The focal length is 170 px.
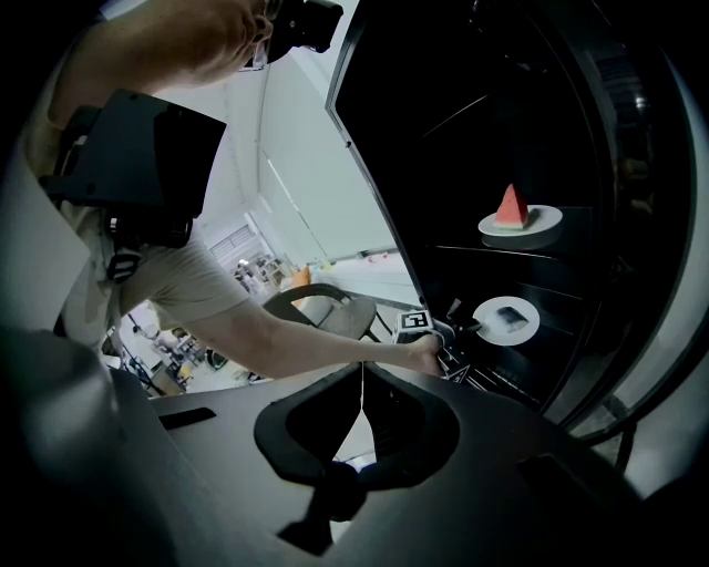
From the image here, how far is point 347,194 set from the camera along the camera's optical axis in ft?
4.331

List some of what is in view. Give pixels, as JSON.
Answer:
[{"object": "watermelon wedge", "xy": [511, 206]}]

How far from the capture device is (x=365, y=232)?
148.9cm

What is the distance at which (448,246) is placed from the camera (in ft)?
0.970

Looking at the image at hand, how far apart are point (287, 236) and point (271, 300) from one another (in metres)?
2.911

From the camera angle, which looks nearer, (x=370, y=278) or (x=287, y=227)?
(x=370, y=278)

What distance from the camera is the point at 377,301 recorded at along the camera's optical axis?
160.8 centimetres

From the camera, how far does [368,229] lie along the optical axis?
1.430 metres

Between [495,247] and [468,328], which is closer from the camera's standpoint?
[495,247]

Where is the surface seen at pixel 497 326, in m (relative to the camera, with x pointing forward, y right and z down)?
(0.299, 0.299, 0.099)

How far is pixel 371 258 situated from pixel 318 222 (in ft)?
3.063

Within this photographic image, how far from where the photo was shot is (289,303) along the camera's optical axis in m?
0.922

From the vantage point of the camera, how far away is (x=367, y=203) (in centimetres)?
122.9

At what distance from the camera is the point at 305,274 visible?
2.048 m

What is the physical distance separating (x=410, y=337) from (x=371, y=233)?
1.241 meters

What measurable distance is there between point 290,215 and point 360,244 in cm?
158.3

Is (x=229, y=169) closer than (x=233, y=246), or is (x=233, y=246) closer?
(x=229, y=169)

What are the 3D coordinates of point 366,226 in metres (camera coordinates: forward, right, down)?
(1.427, 0.051, -0.474)
